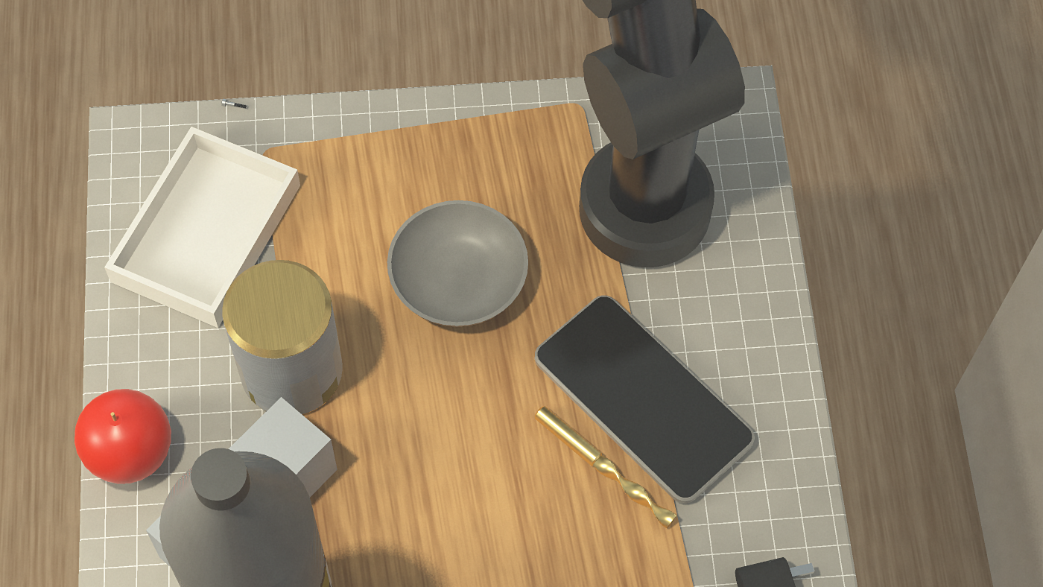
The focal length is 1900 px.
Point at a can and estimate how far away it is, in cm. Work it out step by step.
Location: (283, 335)
Edge pixels: (232, 348), (335, 327)
Size in pixels = sqrt((335 - 232)^2 + (348 - 327)^2) = 105 px
Actual size: about 7.1 cm
Distance from the camera = focal length * actual size / size in pixels = 1900 * 7.1 / 105 = 128.5 cm
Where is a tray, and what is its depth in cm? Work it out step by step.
Location: (203, 225)
Edge pixels: (158, 302), (247, 149)
Size in pixels = sqrt((247 - 158)^2 + (302 - 149)^2) = 177 px
Actual size: about 13.7 cm
Distance from the camera = focal length * actual size / size in pixels = 1900 * 13.7 / 177 = 147.1 cm
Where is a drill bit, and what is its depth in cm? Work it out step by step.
Location: (600, 463)
Edge pixels: (538, 411), (671, 522)
Size in pixels = sqrt((671 - 538)^2 + (522 - 411)^2) = 173 px
Actual size: about 12.4 cm
Distance from the camera = focal length * actual size / size in pixels = 1900 * 12.4 / 173 = 136.2 cm
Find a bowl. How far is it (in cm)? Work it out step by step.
Location: (457, 263)
Edge pixels: (410, 310), (504, 216)
Size in pixels = sqrt((504 - 410)^2 + (310 - 216)^2) = 133 px
Actual size: about 10.0 cm
Distance from the camera = focal length * actual size / size in pixels = 1900 * 10.0 / 133 = 142.9 cm
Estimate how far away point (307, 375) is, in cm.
131.2
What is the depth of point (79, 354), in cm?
219.3
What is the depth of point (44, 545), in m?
2.091
